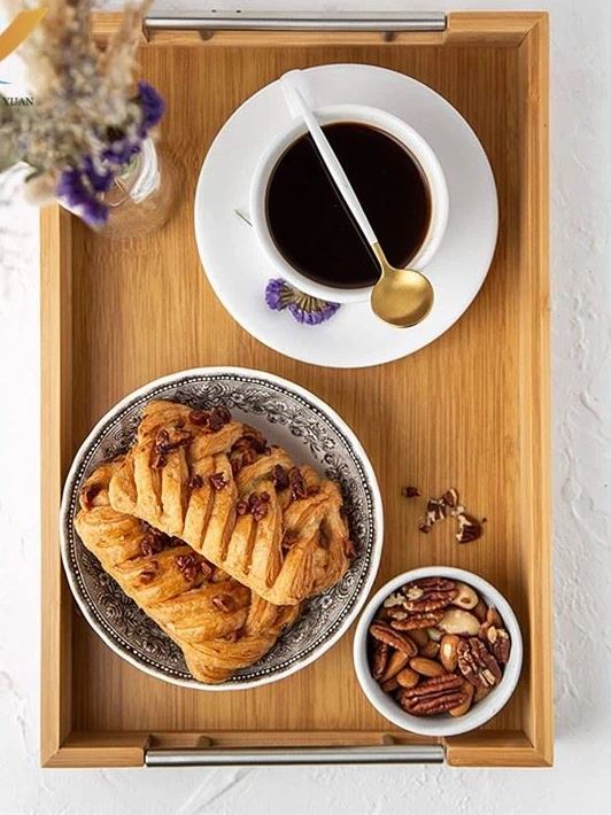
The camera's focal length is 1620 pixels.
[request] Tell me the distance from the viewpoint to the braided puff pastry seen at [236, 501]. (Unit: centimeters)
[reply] It's roughly 80.4 cm from the lens.
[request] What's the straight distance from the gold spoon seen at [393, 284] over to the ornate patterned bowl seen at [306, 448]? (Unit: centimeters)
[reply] They're about 10.9 cm apart.
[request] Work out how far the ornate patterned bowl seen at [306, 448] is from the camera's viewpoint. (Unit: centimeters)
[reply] The ornate patterned bowl seen at [306, 448] sits about 84.9 cm away.
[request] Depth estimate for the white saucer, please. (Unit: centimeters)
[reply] 82.0 cm, roughly.
